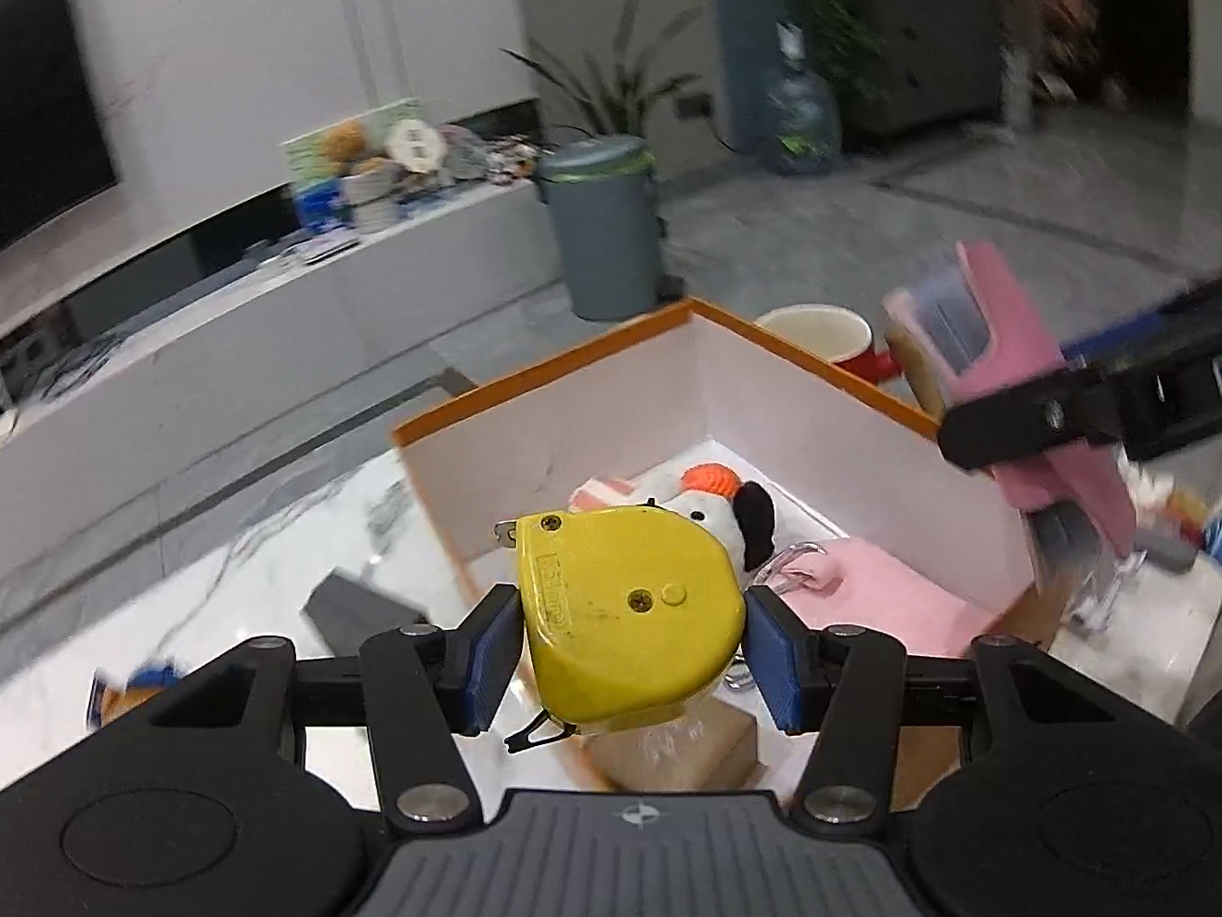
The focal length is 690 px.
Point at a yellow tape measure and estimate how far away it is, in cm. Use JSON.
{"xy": [629, 614], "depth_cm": 12.7}
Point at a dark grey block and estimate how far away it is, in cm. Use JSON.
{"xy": [364, 605], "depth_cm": 30.0}
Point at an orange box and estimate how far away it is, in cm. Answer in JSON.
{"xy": [545, 396], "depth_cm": 38.0}
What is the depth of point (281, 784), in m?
0.06
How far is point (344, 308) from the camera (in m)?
1.40
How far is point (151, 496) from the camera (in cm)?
122.4
